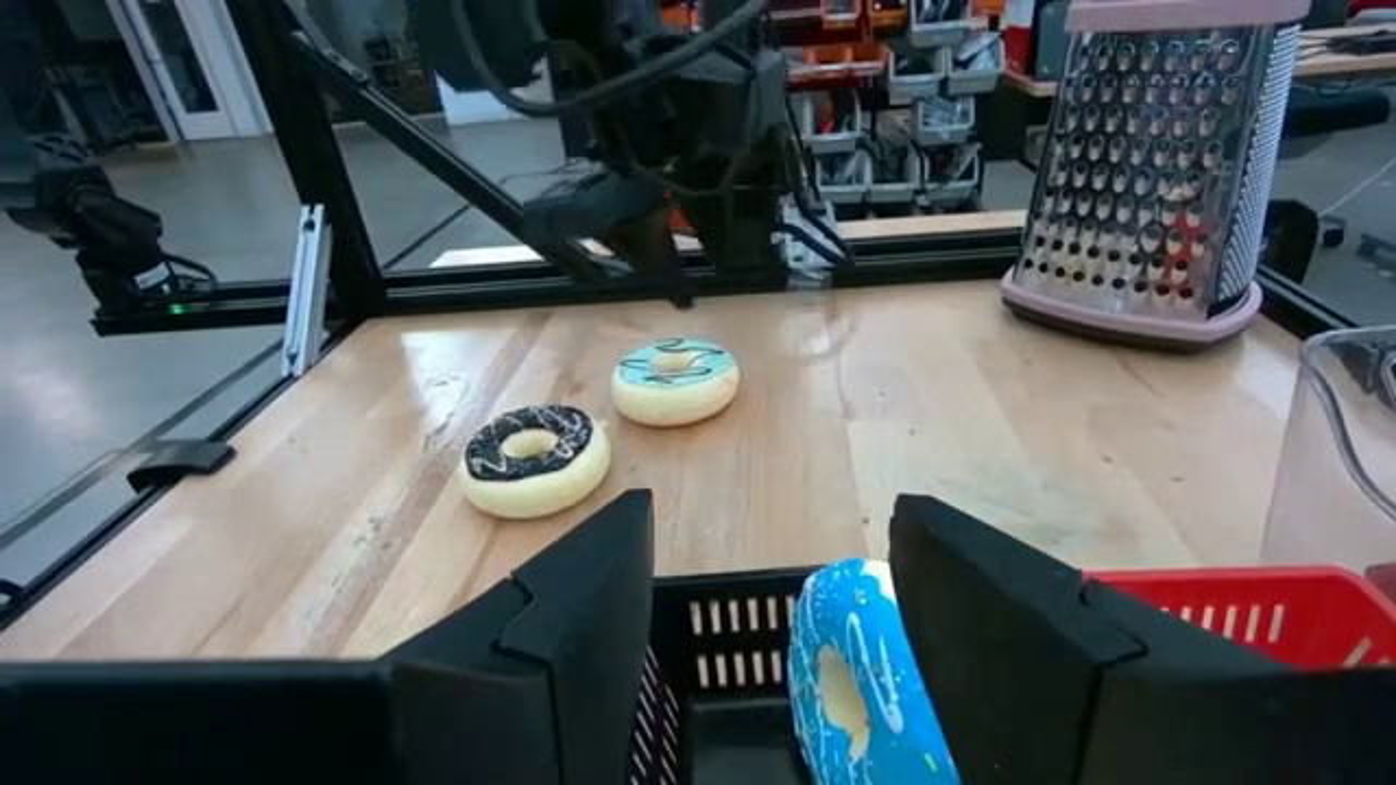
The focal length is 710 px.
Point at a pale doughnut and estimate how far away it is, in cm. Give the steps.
Pixel: (535, 461)
Edges: (464, 485), (605, 438)
Apparent size = sqrt((605 - 464)**2 + (485 - 438)**2) = 149 px
True size ~ 7.8 cm
Depth = focal length * true size / apparent size = 710 * 7.8 / 149 = 37.2 cm
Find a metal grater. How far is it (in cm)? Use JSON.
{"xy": [1150, 197], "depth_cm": 43.1}
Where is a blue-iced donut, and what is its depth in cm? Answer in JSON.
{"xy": [869, 733], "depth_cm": 19.4}
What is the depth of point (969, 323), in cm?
52.5
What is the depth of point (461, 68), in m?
0.308
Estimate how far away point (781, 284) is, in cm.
61.3
